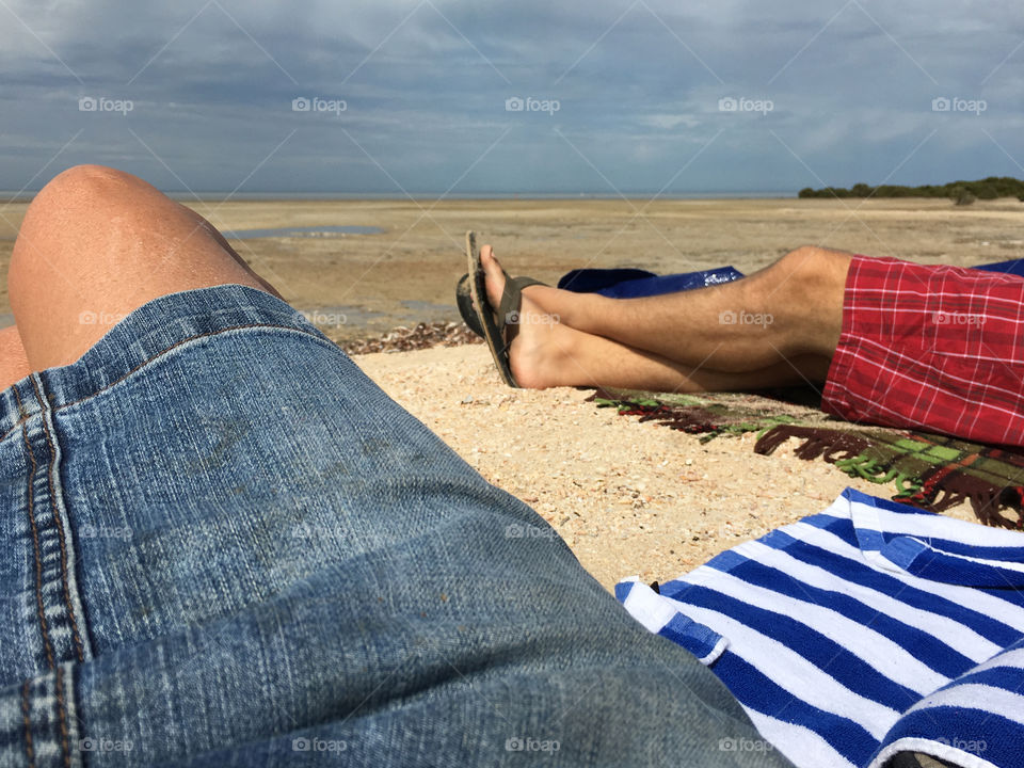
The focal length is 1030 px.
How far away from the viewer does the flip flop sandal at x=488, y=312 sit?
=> 5.8 feet
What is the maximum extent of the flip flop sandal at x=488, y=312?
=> 0.9 feet
